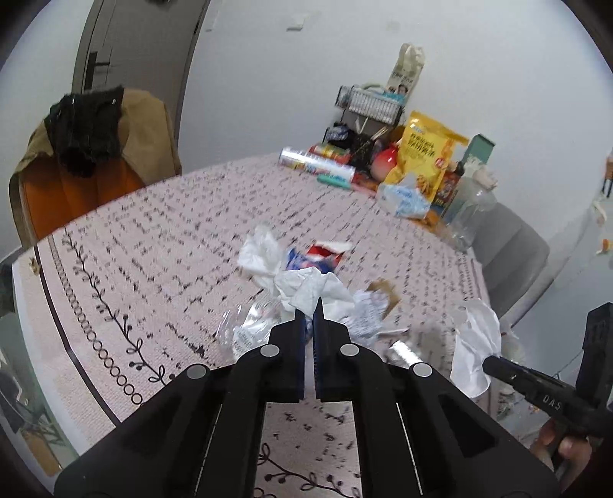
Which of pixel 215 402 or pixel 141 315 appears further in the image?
pixel 141 315

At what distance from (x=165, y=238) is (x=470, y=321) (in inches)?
14.84

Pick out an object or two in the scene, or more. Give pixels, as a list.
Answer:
- crumpled tissue [314,287]

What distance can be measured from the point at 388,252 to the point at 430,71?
87.9 centimetres

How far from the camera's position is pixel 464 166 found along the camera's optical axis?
0.747m

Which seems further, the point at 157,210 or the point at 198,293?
the point at 157,210

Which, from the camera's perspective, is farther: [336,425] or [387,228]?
[387,228]

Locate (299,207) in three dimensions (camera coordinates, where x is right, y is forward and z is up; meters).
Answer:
(-0.013, 0.441, 0.073)

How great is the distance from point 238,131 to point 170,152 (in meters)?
0.829

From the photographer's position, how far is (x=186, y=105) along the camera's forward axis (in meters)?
1.344

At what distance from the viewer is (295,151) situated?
1.919 feet

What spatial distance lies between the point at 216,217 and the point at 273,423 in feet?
0.963

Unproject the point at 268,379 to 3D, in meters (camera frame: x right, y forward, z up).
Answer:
(-0.013, 0.069, -0.045)

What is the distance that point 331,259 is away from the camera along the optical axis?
11.98 inches

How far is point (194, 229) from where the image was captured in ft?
1.007

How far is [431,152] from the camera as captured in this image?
62.1 centimetres

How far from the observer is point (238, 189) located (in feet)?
1.424

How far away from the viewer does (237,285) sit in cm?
25.5
